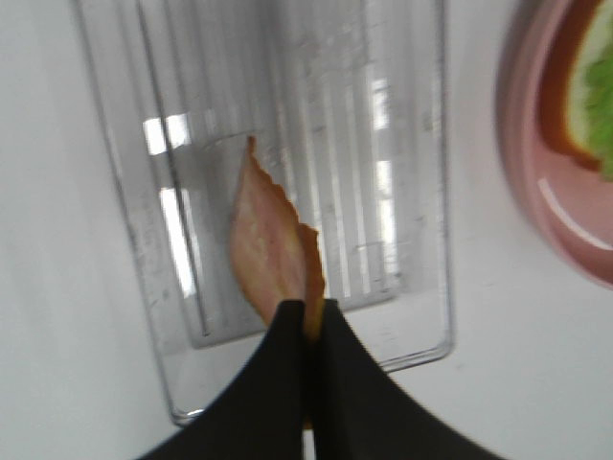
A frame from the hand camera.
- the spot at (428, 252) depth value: 264 mm
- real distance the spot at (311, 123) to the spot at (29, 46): 126 mm
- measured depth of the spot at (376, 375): 82 mm
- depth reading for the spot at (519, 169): 246 mm
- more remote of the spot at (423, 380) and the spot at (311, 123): The spot at (423, 380)
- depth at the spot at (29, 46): 200 mm
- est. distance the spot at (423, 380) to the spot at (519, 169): 136 mm
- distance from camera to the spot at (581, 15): 217 mm
